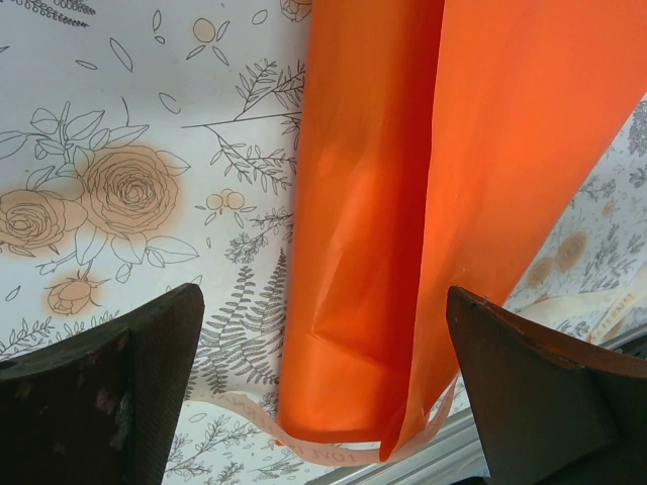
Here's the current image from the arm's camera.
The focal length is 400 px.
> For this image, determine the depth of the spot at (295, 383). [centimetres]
24.4
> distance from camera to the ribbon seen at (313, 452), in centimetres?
27.7
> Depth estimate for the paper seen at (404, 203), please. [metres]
0.198
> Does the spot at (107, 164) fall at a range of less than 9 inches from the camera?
yes
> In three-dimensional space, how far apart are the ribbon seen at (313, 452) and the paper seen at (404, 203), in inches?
7.5
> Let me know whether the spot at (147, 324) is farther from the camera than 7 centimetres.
yes
